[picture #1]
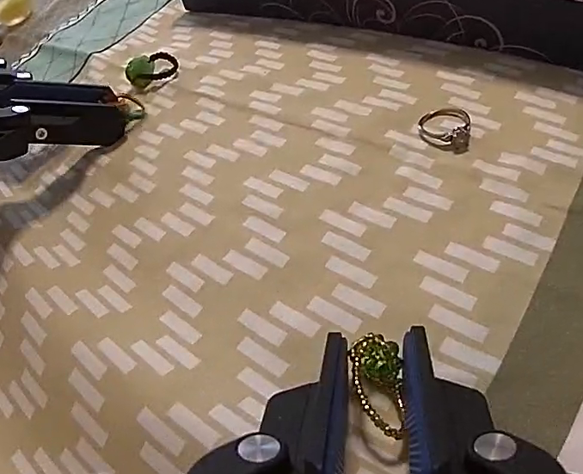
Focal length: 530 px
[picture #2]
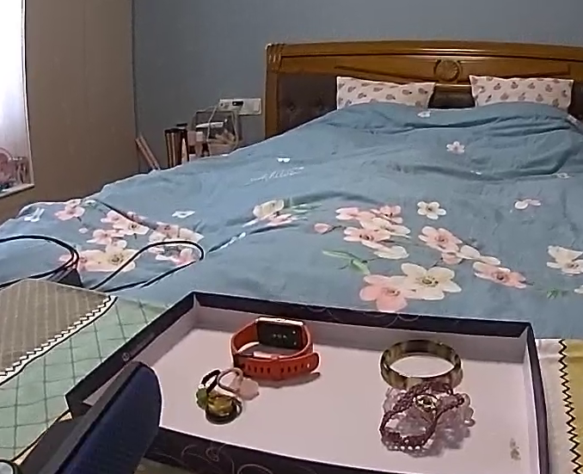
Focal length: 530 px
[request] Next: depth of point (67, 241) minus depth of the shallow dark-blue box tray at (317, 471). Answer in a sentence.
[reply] It's 76.2 cm deeper.
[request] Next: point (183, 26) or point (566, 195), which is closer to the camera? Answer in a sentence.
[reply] I'd say point (566, 195).
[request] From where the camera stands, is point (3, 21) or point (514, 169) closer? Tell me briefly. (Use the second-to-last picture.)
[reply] Point (514, 169).
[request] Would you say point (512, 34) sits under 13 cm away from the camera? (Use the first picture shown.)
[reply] No
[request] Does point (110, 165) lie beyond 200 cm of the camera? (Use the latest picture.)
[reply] Yes
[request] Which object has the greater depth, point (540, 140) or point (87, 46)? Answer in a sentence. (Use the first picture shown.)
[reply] That's point (87, 46).
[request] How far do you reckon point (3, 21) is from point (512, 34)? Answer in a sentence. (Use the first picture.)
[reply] I get 43.2 cm.
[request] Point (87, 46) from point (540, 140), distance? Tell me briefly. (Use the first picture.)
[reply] Somewhere around 27.7 cm.
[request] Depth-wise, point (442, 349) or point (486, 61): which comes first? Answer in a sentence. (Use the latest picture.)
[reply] The closer one is point (442, 349).
